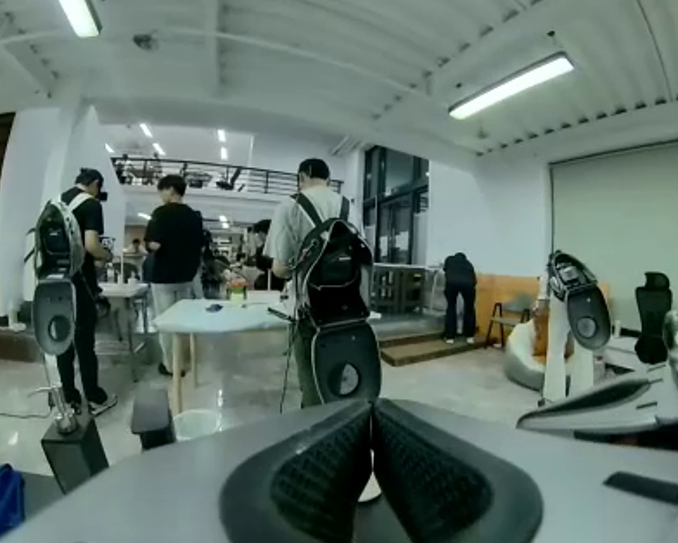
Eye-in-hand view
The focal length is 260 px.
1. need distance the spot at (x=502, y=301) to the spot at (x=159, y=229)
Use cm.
425.5 cm
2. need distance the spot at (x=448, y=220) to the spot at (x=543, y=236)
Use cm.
183.7 cm
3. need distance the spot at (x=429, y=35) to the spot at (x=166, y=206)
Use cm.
278.4 cm
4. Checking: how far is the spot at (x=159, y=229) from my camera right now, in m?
2.232 m
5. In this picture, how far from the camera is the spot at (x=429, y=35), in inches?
65.7 in
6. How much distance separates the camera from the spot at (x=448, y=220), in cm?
456.1 cm
